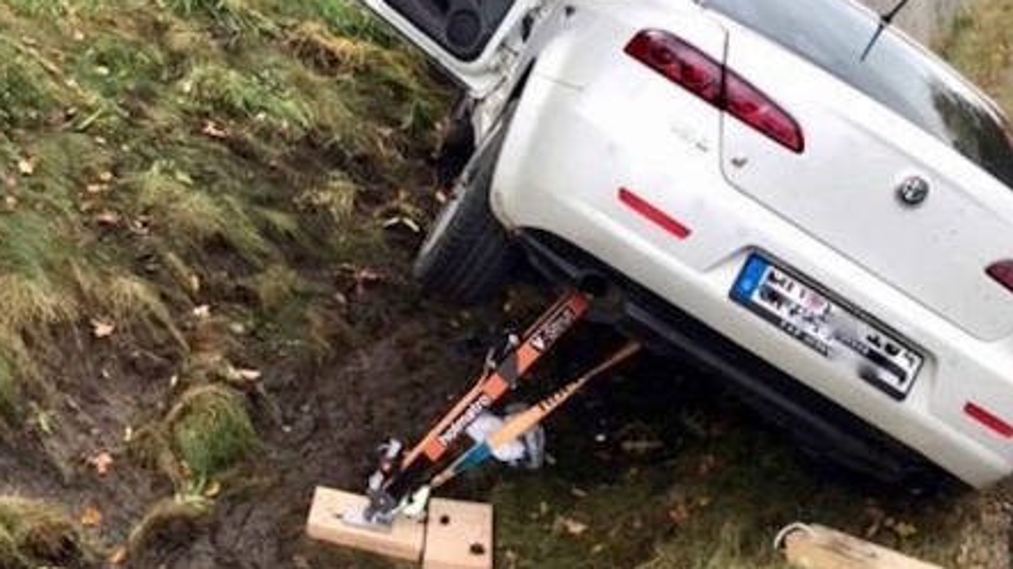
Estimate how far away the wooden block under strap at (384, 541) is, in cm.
462.9
